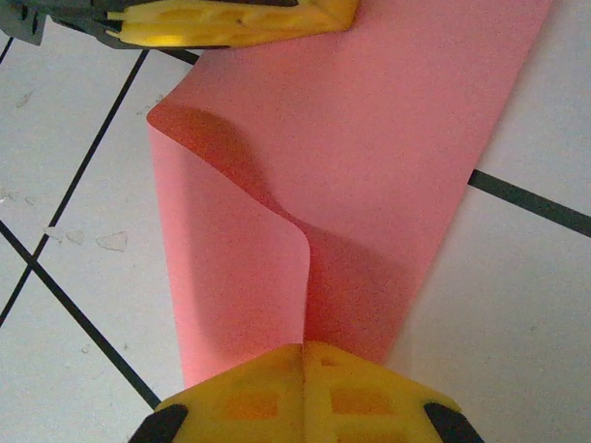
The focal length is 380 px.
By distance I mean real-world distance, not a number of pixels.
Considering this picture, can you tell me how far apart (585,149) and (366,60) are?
56mm

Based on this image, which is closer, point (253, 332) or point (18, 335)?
point (253, 332)

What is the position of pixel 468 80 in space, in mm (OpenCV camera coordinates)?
(42, -34, 93)

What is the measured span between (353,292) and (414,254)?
0.02 metres

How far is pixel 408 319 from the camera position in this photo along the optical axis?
9.0 centimetres

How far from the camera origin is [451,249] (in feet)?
0.29

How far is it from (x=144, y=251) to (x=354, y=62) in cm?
8.9

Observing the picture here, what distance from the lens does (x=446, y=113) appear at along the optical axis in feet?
0.30

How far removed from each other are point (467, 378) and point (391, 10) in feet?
0.31

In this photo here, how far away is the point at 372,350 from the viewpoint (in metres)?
0.09

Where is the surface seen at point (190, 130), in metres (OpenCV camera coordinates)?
(-0.035, -0.031, 0.128)

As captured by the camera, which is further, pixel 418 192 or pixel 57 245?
pixel 57 245

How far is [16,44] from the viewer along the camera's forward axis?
191mm

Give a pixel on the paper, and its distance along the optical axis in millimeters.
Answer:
[400, 132], 96 millimeters

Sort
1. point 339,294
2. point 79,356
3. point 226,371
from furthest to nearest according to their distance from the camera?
1. point 79,356
2. point 339,294
3. point 226,371

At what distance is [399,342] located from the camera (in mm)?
90

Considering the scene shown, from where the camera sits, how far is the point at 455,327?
0.09 metres

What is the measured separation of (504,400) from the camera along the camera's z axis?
7.9 cm
